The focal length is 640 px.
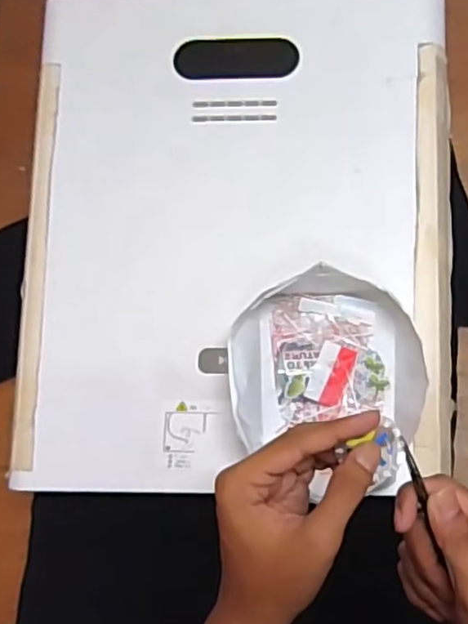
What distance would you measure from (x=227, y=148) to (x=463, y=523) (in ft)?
1.446

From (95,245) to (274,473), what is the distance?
37.2cm

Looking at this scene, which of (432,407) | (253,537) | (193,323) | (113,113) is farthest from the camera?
(113,113)

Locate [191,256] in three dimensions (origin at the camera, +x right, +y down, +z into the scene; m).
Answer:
(-0.038, -0.050, 0.637)

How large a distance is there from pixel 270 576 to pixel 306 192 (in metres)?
0.391

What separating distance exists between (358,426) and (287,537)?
0.242ft

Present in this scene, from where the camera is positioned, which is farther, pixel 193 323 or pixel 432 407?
pixel 193 323

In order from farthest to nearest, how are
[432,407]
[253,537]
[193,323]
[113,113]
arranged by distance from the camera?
[113,113] → [193,323] → [432,407] → [253,537]

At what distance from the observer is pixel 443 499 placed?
34.1 cm

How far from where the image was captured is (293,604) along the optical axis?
13.25 inches

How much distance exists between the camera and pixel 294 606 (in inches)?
13.25

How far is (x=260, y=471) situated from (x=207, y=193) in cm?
36.4

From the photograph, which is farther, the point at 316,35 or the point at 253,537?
the point at 316,35

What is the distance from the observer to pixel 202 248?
0.638 metres

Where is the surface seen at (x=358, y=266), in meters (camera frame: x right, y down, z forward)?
(0.117, -0.040, 0.595)

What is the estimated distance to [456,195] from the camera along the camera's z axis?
0.751 m

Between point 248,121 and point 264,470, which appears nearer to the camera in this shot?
point 264,470

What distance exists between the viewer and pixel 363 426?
0.349 m

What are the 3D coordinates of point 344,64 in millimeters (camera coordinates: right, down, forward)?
(111, -237, 656)

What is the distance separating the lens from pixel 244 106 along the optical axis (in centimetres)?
66.6

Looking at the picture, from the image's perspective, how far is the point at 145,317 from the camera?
2.060 ft

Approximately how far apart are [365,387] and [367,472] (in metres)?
0.211

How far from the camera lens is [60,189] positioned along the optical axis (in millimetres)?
678
